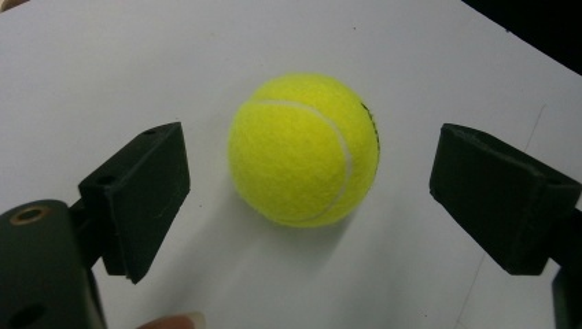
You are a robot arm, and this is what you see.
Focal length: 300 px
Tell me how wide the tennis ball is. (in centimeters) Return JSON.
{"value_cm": 6.0}

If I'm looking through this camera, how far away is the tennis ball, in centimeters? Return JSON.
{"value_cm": 10.4}

